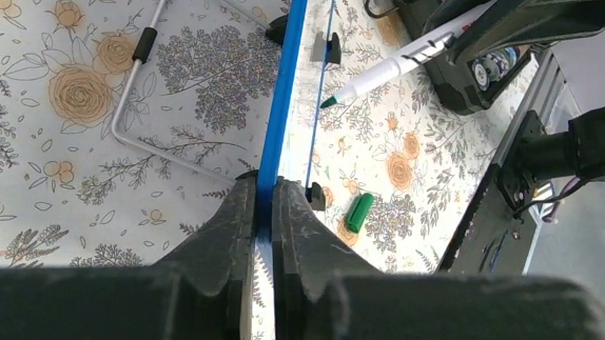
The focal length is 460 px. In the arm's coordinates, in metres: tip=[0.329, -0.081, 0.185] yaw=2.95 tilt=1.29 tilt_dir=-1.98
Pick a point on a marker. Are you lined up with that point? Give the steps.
Marker: at (430, 44)
Spot straight below the gripper: (104, 238)
Error right in the picture ≈ 0.063 m
Error up in the picture ≈ 0.066 m
Picture right, in the arm's axes = (cos(yaw), sin(yaw)) = (cos(2.95), sin(2.95)) = (-0.982, 0.190)
Picture up, in the arm's axes = (-sin(yaw), cos(yaw)) = (-0.190, -0.982)
Move = error right × picture right + error up × picture up = 0.063 × (-0.982, 0.190) + 0.066 × (-0.190, -0.982) = (-0.074, -0.053) m
New position = tip + move = (0.329, -0.081) + (-0.074, -0.053) = (0.255, -0.134) m
Distance to move = √((-0.074)² + (-0.053)²) = 0.091 m
Lined up (within 0.02 m)? 0.091 ≥ 0.02, so no
